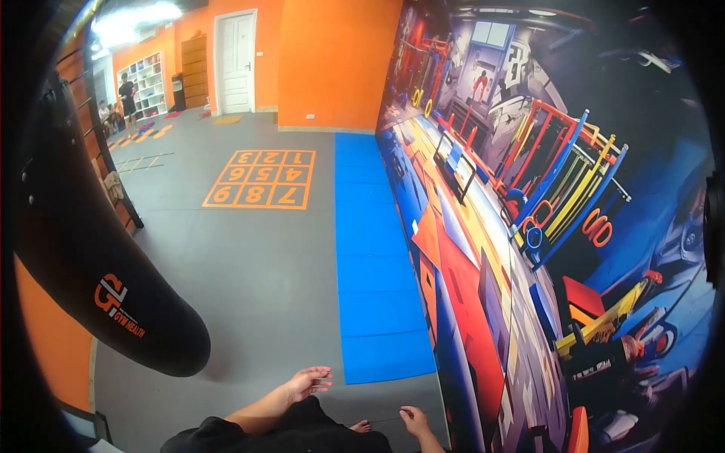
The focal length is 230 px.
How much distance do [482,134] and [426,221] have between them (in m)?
0.808

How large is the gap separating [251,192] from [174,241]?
97.2 cm

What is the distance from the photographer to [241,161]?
8.365 ft

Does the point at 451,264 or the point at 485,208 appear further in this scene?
the point at 451,264

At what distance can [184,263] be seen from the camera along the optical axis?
144.6 centimetres

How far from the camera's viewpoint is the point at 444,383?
1.232 m

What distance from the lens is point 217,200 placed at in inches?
79.72

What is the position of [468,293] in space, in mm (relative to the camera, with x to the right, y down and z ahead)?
(528, 334, 1106)

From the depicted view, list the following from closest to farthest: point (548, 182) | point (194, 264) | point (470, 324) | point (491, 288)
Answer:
point (548, 182)
point (491, 288)
point (470, 324)
point (194, 264)

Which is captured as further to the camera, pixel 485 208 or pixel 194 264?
pixel 194 264

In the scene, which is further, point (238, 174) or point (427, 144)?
point (238, 174)

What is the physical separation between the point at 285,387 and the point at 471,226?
1.076 meters

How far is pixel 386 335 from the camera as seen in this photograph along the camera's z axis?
1.446 m

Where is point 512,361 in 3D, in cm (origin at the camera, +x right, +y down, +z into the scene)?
(60.4, 54.8, 71.0)

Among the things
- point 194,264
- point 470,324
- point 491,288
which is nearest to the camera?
point 491,288

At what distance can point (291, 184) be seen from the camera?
2.420m

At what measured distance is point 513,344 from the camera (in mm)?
728

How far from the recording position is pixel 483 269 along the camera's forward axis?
100.9 cm

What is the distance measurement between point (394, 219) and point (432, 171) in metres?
0.738

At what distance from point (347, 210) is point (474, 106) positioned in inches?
59.11

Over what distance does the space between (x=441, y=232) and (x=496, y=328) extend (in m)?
0.730

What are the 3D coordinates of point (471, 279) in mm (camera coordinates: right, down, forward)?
(534, 258, 1094)

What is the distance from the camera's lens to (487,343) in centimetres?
89.9
